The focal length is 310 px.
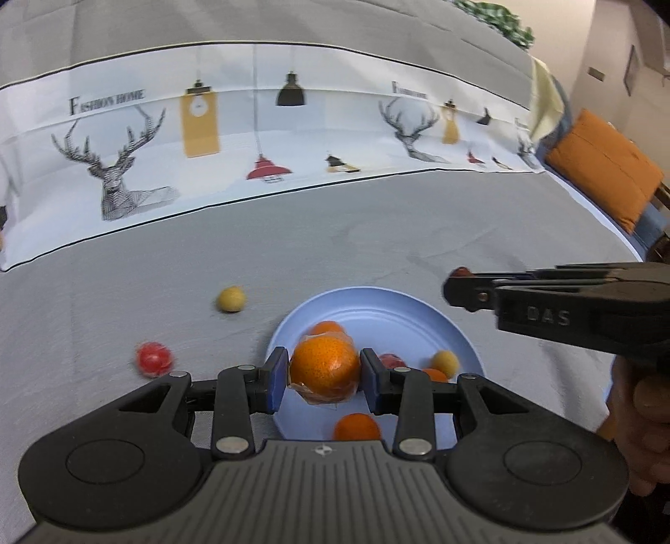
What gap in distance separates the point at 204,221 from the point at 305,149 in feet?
0.858

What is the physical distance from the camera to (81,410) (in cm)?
18.7

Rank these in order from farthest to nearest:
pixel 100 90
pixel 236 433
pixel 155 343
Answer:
1. pixel 100 90
2. pixel 155 343
3. pixel 236 433

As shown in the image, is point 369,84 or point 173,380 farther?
point 369,84

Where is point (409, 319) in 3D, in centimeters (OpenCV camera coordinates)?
(8.7, 4.1, 31.5)

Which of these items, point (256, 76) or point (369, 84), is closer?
point (256, 76)

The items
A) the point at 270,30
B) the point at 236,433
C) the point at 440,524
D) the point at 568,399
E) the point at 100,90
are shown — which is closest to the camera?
the point at 440,524

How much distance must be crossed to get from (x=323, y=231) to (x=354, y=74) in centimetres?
37.0

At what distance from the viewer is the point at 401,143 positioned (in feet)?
2.196

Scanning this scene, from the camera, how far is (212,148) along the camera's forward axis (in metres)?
0.465

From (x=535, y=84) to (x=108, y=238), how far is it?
4.554ft

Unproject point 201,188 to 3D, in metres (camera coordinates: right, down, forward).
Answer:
(-0.192, -0.140, 0.440)

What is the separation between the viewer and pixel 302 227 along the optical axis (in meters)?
0.413

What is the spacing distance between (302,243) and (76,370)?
0.982 ft

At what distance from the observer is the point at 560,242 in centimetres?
54.5

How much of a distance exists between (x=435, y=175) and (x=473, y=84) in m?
0.378

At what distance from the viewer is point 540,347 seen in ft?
1.062

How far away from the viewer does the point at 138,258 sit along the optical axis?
0.323 metres

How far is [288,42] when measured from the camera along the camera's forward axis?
43.5 cm

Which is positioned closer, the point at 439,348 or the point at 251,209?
the point at 439,348

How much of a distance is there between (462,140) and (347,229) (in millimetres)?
586

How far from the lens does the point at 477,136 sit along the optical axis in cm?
78.8

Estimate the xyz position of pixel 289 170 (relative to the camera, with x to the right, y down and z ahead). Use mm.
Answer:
(-63, -189, 517)
